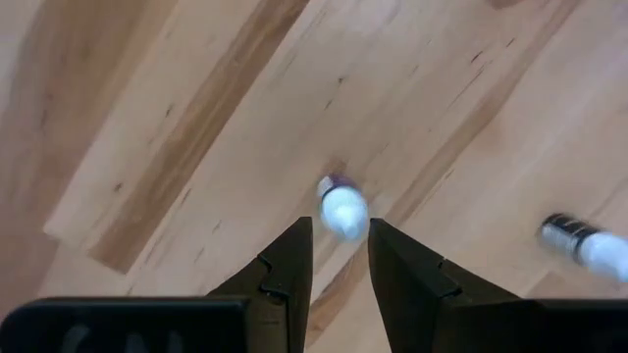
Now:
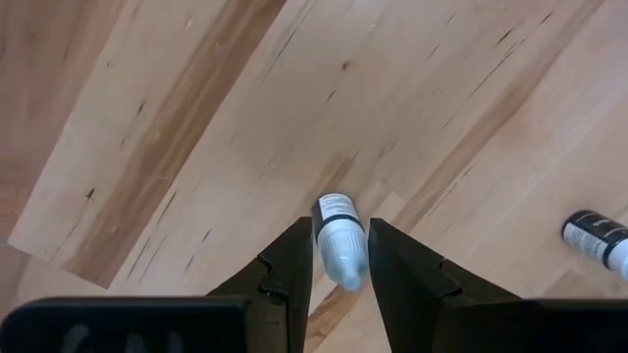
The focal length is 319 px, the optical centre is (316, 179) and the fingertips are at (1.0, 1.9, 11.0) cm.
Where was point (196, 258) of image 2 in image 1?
[206, 249]
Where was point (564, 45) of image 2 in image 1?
[527, 65]
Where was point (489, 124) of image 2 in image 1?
[466, 132]
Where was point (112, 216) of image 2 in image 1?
[135, 206]
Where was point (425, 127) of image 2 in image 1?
[410, 134]
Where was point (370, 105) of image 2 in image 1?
[361, 114]
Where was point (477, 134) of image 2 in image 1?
[456, 141]
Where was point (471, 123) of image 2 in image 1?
[451, 130]
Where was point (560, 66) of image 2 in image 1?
[526, 83]
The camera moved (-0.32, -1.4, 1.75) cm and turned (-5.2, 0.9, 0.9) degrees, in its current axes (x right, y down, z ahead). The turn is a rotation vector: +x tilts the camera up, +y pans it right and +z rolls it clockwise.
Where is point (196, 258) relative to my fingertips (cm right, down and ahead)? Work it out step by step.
Same point in image 1: (206, 249)
Lens distortion: small
With the camera's turn undone = (206, 249) rotated by (5.2, -0.9, -0.9) degrees = (203, 221)
Disparity in y = 221 - 258 = -37 px
Pixels from centre = 221 - 179 = 42 px
Depth = (focal length * move down - pixels from centre * move ahead) / disparity = (319 * (-1.4) - 42 * 1.75) / (-37) = (-446.6 - 73.5) / (-37) = -520.1 / (-37) = 14.1 cm
Right of the camera = (x - centre x) * depth / focal length = (196 - 316) * 14.1 / 319 = -5.3 cm
Down from the camera = (y - centre y) * depth / focal length = (258 - 179) * 14.1 / 319 = 3.5 cm
From the fingertips = (right, down, depth) - fingertips = (-5.3, 3.5, 14.1) - (1.0, 1.9, 11.0) = (-6.3, 1.6, 3.1) cm
If I closed now, would that point be between the fingertips? no
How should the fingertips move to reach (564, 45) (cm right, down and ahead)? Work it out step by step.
Same point in image 1: (527, 65)
Lens distortion: small
With the camera's turn undone = (527, 65) rotated by (5.2, -0.9, -0.9) degrees = (526, 29)
Disparity in x = 526 - 564 = -38 px
Pixels from centre = 526 - 316 = 210 px
Depth = (focal length * move right - pixels from centre * move ahead) / disparity = (319 * (-0.32) - 210 * 1.75) / (-38) = (-102.08 - 367.5) / (-38) = -469.58 / (-38) = 12.4 cm
Right of the camera ≈ 9.8 cm
Down from the camera ≈ -5.3 cm
From the fingertips = (right, down, depth) - fingertips = (9.8, -5.3, 12.4) - (1.0, 1.9, 11.0) = (8.8, -7.2, 1.4) cm
If I closed now, would that point be between the fingertips? no
